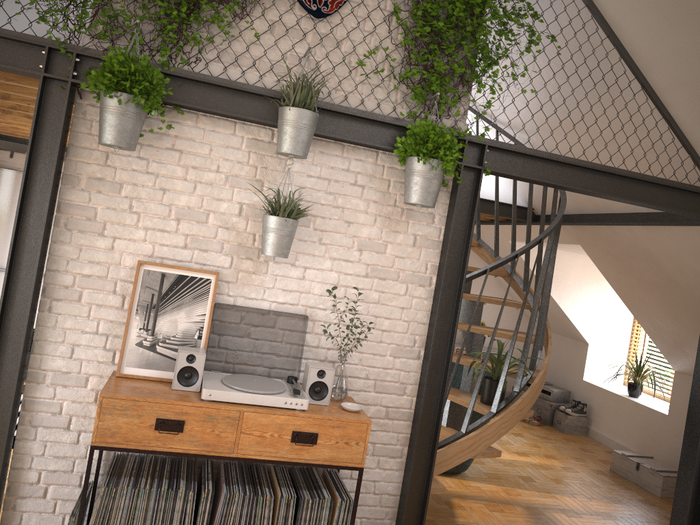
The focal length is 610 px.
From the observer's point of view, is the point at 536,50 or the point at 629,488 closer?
the point at 536,50

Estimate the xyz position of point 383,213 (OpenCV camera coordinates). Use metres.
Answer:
(0.19, -0.13, 3.43)

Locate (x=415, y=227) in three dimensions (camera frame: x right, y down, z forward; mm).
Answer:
(375, -54, 3475)

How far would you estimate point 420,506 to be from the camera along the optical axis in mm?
3478

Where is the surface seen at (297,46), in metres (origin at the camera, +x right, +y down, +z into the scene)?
(-0.28, -1.04, 3.29)

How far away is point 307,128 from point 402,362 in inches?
56.5

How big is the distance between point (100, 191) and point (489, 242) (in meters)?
5.84

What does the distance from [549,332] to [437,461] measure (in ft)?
4.91

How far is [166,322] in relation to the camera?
3084 mm

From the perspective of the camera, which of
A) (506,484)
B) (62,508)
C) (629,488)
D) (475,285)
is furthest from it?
(475,285)

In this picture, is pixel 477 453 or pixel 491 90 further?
pixel 477 453

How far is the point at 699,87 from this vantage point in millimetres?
3491

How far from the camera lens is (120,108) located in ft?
9.28

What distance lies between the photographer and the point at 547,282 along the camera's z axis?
431cm

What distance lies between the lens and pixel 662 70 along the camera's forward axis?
362cm

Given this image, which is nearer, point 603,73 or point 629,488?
point 603,73

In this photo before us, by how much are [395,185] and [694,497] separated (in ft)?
9.31

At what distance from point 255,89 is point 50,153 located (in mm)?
1067

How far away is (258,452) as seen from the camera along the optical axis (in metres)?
2.84

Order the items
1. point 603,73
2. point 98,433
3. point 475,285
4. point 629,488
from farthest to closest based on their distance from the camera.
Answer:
point 475,285
point 629,488
point 603,73
point 98,433

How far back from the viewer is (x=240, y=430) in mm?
2817

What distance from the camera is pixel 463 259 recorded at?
11.5 feet

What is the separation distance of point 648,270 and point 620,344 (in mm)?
2870
